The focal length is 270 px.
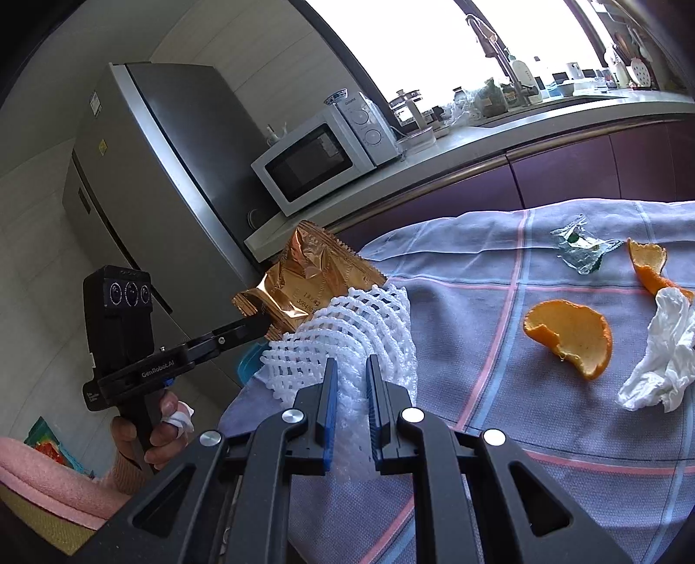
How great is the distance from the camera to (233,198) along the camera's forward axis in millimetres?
790

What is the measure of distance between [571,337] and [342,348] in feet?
0.52

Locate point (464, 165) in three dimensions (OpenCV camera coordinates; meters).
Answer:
(0.260, -0.307, 0.505)

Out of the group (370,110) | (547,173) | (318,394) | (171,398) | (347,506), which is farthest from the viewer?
(370,110)

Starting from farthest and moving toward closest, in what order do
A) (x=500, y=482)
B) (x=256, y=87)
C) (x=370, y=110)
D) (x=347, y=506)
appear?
(x=256, y=87)
(x=370, y=110)
(x=347, y=506)
(x=500, y=482)

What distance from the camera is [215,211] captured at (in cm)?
71.2

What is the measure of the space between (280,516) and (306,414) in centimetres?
3.8

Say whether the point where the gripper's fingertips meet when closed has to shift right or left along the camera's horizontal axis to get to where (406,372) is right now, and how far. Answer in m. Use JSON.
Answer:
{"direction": "right", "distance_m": 0.030}

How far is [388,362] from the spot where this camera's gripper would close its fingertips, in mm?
21

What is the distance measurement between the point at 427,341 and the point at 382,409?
6.64 inches

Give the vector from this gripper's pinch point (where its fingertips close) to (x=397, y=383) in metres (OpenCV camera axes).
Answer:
(0.024, 0.007, 0.006)

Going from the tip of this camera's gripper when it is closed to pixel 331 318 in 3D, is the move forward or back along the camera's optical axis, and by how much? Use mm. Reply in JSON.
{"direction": "forward", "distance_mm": 29}

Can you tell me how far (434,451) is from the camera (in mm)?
61

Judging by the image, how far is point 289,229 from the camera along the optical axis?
712 mm

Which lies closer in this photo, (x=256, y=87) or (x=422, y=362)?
(x=422, y=362)

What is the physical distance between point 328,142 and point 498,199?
1.692 ft

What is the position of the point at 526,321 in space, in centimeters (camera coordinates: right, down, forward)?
(12.9, 1.5, 16.4)

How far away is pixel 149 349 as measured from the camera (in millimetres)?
200

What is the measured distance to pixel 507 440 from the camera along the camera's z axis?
62mm

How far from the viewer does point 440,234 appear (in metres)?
0.35

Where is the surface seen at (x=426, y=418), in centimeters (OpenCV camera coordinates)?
(2.4, 3.7, 7.5)

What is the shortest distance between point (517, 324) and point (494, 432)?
0.525 feet

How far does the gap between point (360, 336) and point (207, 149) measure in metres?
0.94

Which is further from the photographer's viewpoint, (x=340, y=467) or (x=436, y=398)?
(x=436, y=398)

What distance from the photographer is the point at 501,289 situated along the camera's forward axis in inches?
9.09

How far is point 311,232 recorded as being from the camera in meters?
0.21
